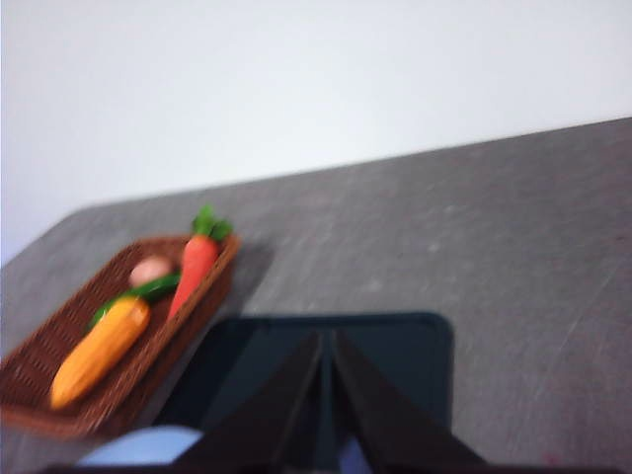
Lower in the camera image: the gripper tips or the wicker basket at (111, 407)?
the wicker basket at (111, 407)
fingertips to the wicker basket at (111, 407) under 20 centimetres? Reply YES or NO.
NO
